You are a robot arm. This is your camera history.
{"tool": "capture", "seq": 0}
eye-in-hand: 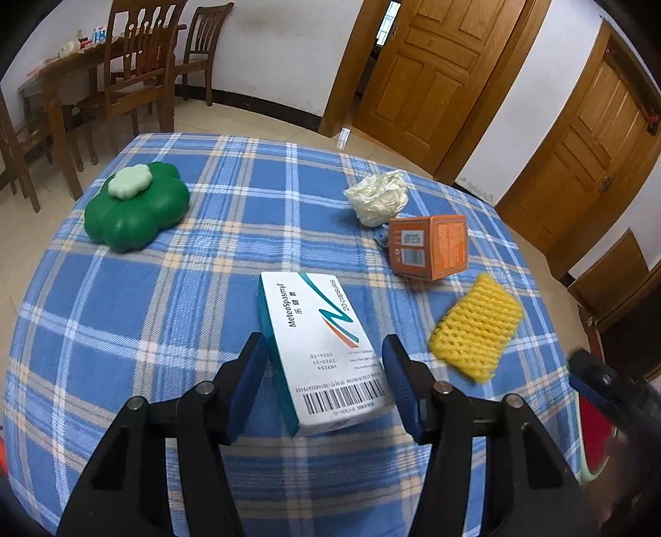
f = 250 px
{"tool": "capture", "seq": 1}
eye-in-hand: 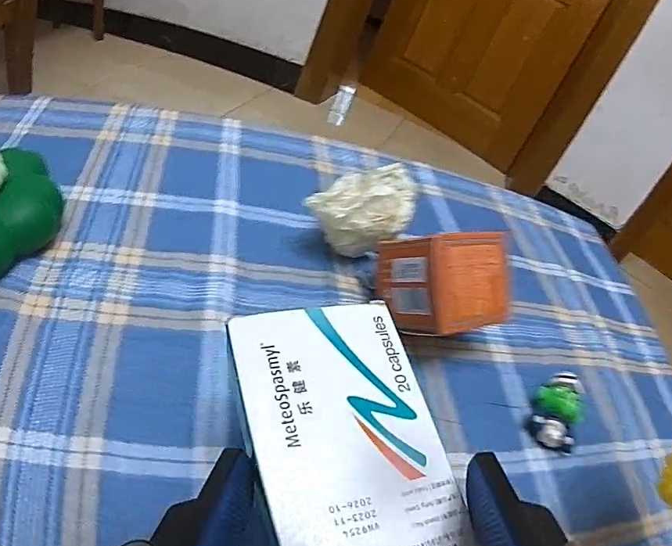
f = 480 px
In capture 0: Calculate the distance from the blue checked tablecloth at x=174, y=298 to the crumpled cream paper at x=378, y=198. It's about 6.5 in.
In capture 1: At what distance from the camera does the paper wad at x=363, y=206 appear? It's 9.4 in away.
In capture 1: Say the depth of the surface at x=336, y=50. Its depth is about 65.0 in.
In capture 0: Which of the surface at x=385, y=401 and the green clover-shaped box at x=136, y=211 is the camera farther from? Probably the green clover-shaped box at x=136, y=211.
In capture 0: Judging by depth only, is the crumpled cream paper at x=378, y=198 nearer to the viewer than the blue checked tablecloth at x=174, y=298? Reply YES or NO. NO
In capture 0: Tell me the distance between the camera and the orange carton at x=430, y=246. The orange carton at x=430, y=246 sits about 6.4 in away.
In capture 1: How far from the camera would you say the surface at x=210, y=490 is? About 3.6 in from the camera.
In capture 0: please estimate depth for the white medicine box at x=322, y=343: The depth is 4.6 in.
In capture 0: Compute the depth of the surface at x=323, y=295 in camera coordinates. It's about 5.5 in away.
